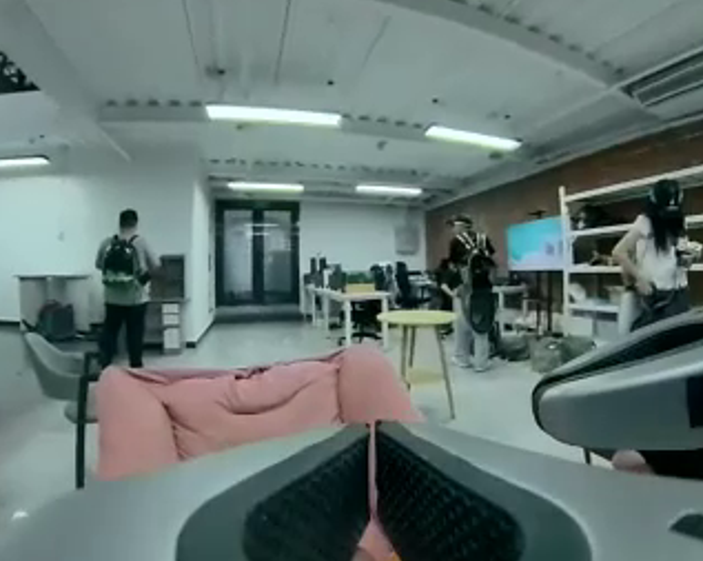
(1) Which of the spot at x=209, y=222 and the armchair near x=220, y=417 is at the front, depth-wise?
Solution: armchair near x=220, y=417
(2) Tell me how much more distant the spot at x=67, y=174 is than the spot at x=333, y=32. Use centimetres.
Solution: 158
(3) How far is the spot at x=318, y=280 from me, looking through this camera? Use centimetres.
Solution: 535
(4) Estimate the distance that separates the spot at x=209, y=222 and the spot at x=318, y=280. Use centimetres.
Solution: 207
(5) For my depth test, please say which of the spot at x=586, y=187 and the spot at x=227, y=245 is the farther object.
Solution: spot at x=227, y=245
